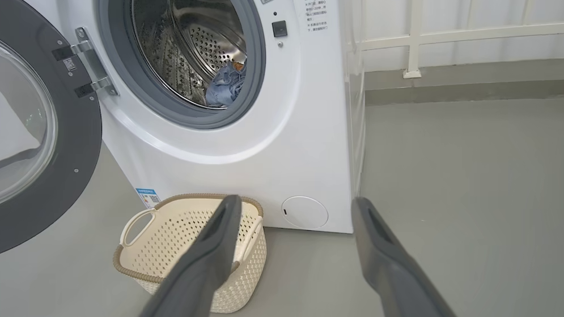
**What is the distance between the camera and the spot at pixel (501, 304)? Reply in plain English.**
The depth is 42.9 cm.

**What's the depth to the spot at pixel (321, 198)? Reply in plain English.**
It's 56.2 cm away.

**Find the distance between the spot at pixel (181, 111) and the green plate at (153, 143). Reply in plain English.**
There isn't a green plate in this view.

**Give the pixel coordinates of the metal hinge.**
(89, 69)

